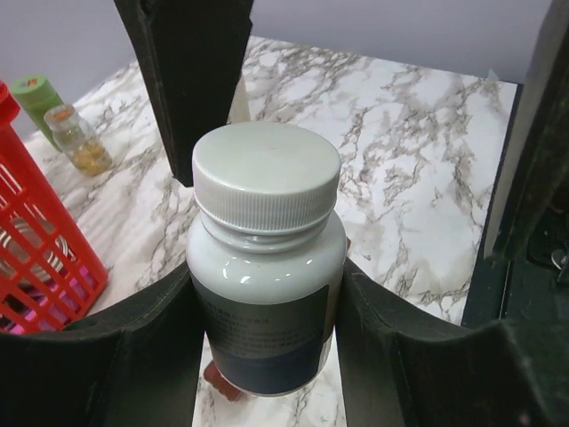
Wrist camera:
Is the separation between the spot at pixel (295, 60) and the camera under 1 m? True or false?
true
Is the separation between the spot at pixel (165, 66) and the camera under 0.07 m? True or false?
false
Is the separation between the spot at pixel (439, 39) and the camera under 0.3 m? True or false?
false
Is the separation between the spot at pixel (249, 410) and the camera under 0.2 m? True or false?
false
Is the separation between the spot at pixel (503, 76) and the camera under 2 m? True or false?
true
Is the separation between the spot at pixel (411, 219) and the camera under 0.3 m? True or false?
false
